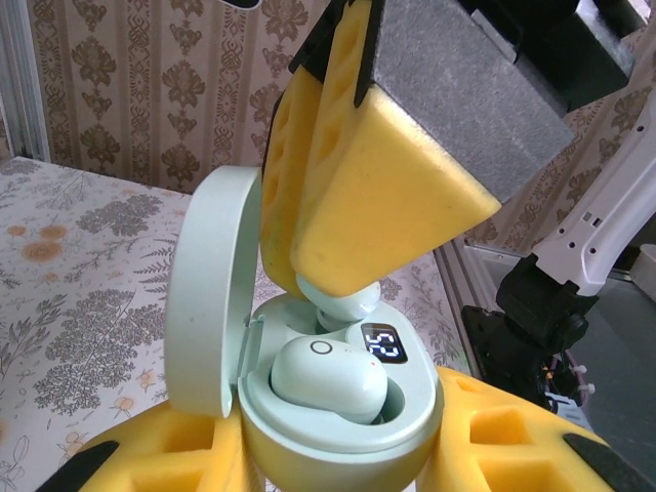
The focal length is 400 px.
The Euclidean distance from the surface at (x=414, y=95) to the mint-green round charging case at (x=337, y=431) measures 2.2 in.
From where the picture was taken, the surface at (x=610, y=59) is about 3.6 in away.
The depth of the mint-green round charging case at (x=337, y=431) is 2.4 in.
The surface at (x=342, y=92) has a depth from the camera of 3.2 in.
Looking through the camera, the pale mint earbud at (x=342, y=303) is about 3.5 in away.
